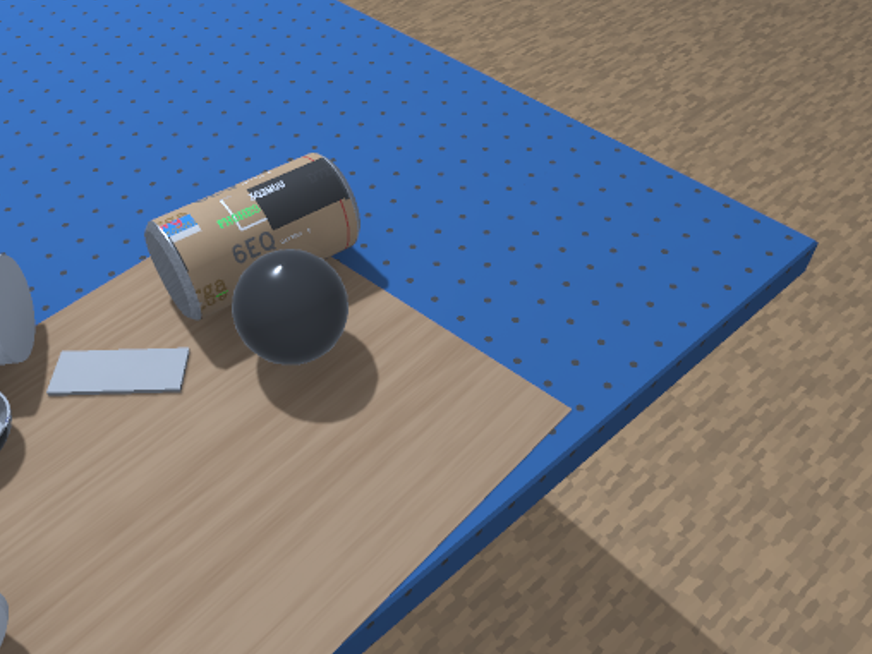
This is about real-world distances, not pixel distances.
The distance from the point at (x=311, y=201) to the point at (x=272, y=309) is 9.2 centimetres.
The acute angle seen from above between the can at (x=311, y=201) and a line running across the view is 38°.
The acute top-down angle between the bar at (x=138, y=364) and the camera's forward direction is 87°.
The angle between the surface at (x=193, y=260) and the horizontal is 47°.
